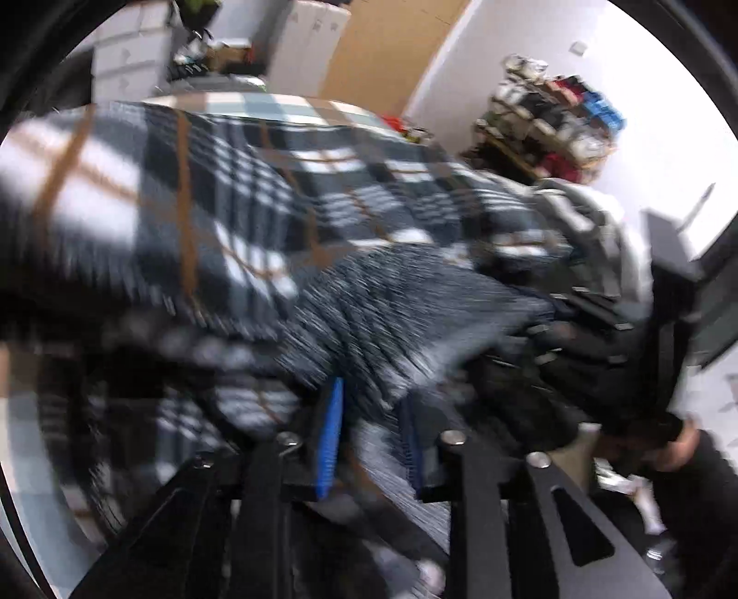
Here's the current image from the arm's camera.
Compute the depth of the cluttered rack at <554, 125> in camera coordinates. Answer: I'd say 0.903 metres.
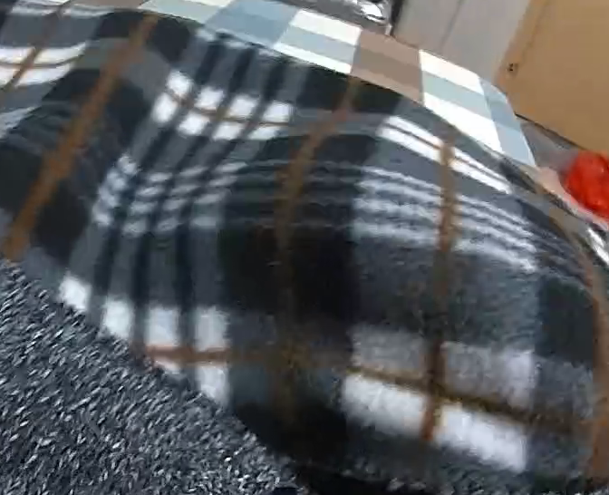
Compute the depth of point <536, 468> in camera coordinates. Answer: I'd say 0.108 metres.
